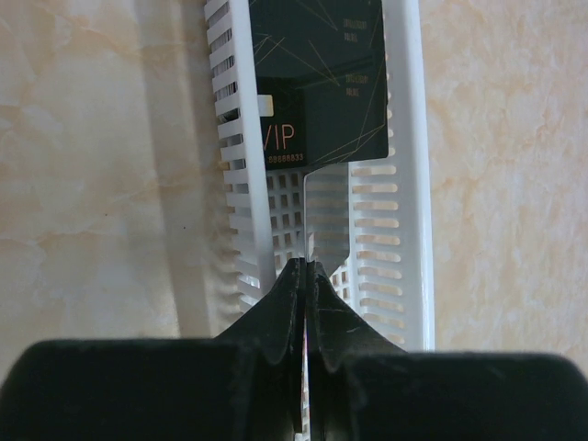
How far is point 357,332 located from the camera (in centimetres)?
8.2

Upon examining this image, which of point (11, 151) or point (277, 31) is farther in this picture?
point (277, 31)

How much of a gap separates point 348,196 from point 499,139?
20.1cm

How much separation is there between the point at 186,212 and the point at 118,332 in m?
0.054

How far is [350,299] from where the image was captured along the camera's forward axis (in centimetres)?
22.9

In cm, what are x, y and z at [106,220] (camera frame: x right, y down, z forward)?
(-7.1, 0.0, 15.1)

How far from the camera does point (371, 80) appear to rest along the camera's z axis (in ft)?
0.621

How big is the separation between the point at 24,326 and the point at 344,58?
166 mm

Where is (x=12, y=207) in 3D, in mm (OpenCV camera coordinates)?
(-94, -4, 134)

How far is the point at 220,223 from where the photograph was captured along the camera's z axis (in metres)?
0.180

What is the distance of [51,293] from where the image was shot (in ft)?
0.465

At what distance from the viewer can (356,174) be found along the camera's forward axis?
0.218 m

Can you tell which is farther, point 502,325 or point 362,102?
point 502,325

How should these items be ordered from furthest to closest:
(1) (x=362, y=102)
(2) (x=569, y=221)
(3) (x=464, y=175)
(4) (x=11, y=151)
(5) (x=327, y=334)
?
(2) (x=569, y=221), (3) (x=464, y=175), (1) (x=362, y=102), (4) (x=11, y=151), (5) (x=327, y=334)

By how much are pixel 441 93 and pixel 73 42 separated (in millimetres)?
232

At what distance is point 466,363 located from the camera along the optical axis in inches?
1.26

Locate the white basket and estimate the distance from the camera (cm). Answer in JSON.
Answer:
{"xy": [419, 184], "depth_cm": 19.9}

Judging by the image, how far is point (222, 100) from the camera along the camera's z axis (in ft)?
0.529
